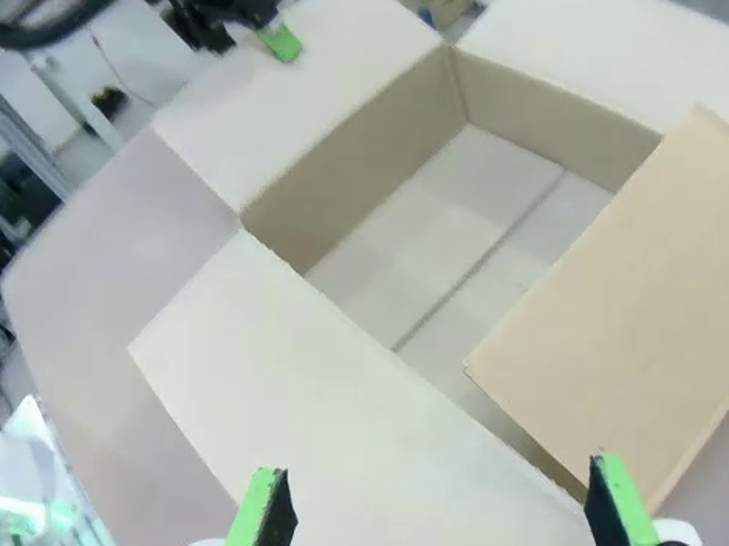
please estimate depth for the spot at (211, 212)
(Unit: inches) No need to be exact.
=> 23 inches.
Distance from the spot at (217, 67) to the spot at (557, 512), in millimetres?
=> That's roughly 432 millimetres.
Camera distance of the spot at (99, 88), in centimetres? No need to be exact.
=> Maybe 257 centimetres.
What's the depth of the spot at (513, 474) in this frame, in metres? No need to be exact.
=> It's roughly 0.27 metres from the lens.
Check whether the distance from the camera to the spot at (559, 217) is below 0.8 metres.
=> yes
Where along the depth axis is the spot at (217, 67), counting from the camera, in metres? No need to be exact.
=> Around 0.46 metres.
